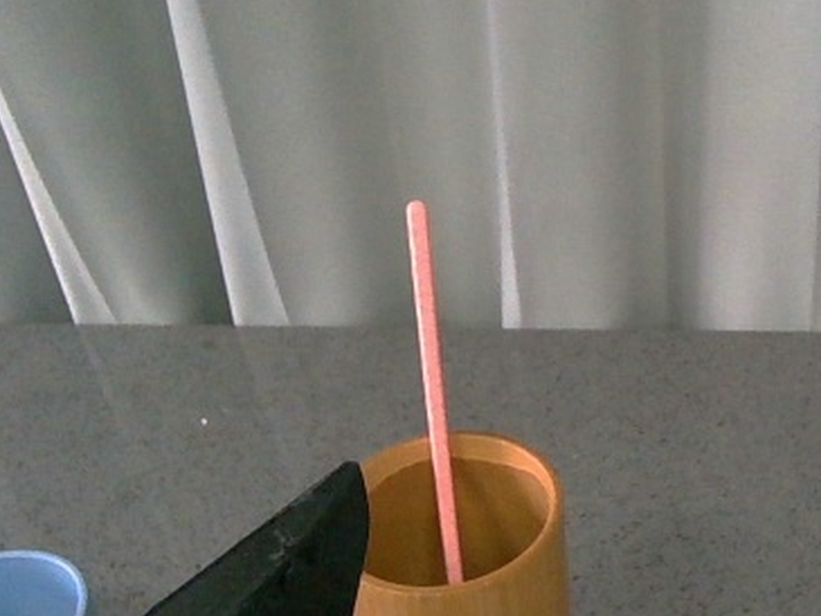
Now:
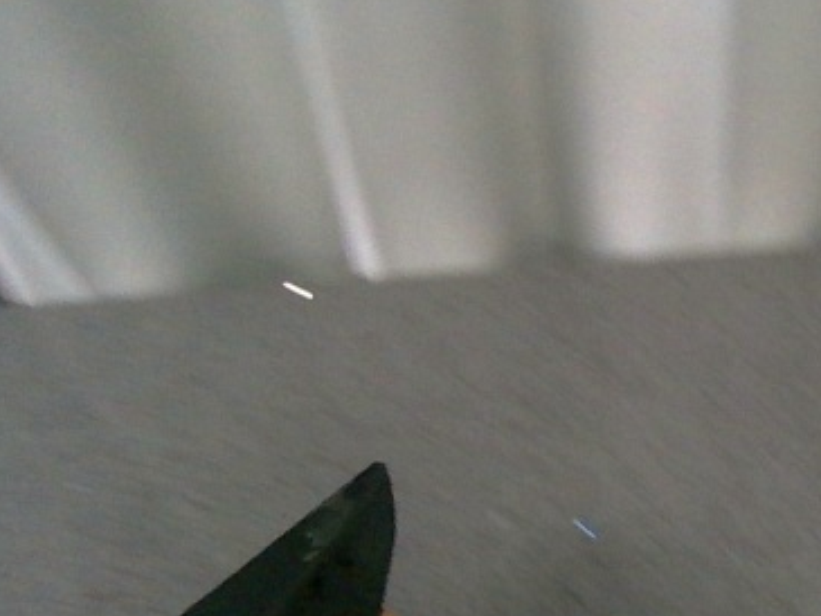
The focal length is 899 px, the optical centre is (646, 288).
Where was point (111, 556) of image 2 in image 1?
[290, 496]
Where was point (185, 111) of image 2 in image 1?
[392, 175]
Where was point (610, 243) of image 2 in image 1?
[713, 315]
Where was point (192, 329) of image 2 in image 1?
[365, 351]
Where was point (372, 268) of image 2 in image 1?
[516, 321]
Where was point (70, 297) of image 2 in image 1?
[272, 321]
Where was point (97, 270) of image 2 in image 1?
[296, 302]
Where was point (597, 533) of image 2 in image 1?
[685, 518]
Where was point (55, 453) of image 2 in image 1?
[252, 424]
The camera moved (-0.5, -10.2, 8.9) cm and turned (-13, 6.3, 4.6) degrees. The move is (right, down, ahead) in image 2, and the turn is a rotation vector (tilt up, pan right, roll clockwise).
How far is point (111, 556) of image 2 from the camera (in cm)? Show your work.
Match in image 1: (290, 496)
Lens distortion: small
Corrected for the turn = (290, 496) rotated by (13, -6.3, -4.6) degrees = (193, 326)
Parallax in y = 326 − 556 = -230 px
Pixels from centre = 326 − 288 = 38 px
Depth = (focal length × move down − pixels from centre × move ahead) ÷ parallax = (899 × (-10.2) − 38 × 8.9) ÷ (-230) = (-9169.8 − 338.2) ÷ (-230) = -9508 ÷ (-230) = 41.3 cm
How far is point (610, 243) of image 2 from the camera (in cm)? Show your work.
Match in image 1: (713, 315)
Lens distortion: small
Corrected for the turn = (713, 315) rotated by (13, -6.3, -4.6) degrees = (608, 107)
Parallax in y = 107 − 243 = -136 px
Pixels from centre = 107 − 288 = -181 px
Depth = (focal length × move down − pixels from centre × move ahead) ÷ parallax = (899 × (-10.2) − (-181) × 8.9) ÷ (-136) = (-9169.8 − (-1610.9)) ÷ (-136) = -7558.9 ÷ (-136) = 55.6 cm
